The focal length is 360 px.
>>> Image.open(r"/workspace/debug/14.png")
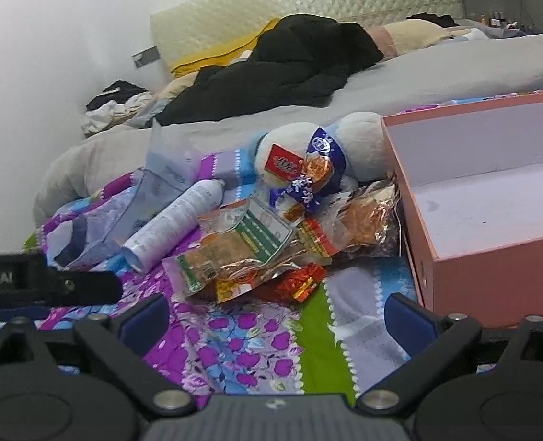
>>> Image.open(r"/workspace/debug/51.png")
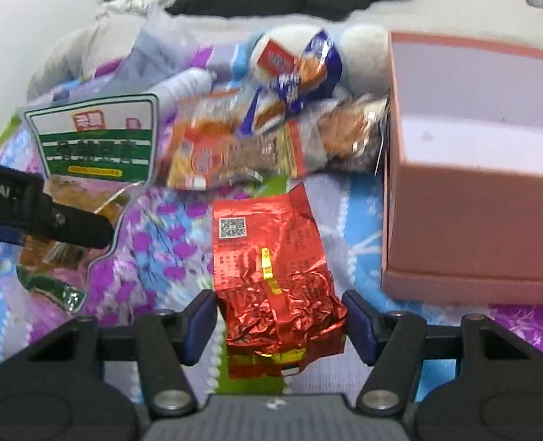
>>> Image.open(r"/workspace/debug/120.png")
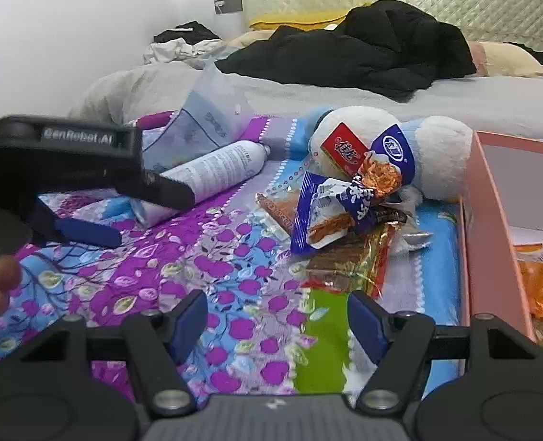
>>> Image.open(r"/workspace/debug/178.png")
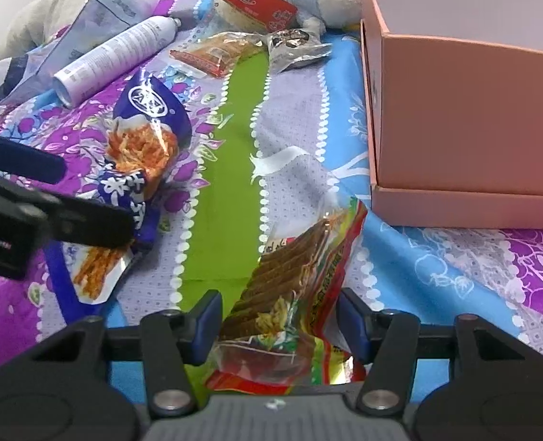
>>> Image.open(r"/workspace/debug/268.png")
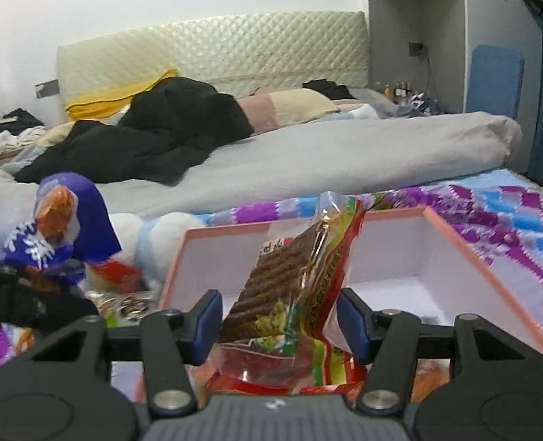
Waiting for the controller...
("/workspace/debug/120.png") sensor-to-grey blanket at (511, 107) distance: 59cm
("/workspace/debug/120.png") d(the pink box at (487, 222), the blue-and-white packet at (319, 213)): 18cm
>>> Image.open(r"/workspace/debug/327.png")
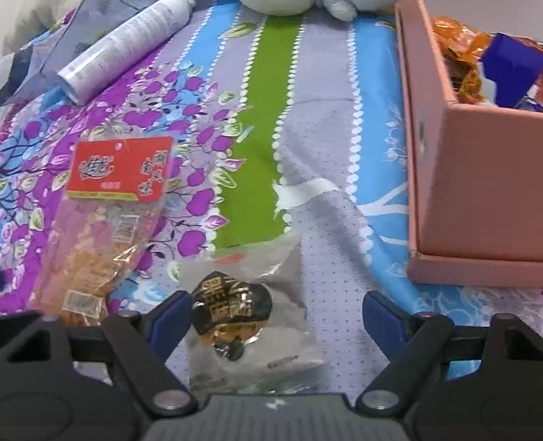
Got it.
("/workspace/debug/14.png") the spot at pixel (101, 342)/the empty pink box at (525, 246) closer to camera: the spot at pixel (101, 342)
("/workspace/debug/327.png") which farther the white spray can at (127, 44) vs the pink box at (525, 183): the white spray can
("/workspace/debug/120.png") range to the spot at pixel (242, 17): 189cm
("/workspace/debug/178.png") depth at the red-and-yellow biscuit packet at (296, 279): 13cm
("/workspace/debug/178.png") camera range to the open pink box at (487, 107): 14cm
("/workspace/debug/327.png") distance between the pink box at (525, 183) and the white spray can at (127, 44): 46cm
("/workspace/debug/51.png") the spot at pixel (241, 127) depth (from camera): 45cm
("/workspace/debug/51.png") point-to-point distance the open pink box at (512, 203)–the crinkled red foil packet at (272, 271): 14cm
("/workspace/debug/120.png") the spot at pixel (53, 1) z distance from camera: 107cm
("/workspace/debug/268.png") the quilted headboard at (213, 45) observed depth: 178cm
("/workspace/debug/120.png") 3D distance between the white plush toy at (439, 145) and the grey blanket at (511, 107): 38cm
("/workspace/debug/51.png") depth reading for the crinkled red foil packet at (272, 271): 15cm
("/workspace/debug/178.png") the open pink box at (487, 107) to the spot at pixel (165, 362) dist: 17cm
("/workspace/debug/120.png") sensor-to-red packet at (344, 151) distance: 44cm
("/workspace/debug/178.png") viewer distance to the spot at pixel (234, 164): 27cm
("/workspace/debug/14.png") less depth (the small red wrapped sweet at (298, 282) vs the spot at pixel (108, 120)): the small red wrapped sweet at (298, 282)
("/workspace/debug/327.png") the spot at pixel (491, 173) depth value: 11cm
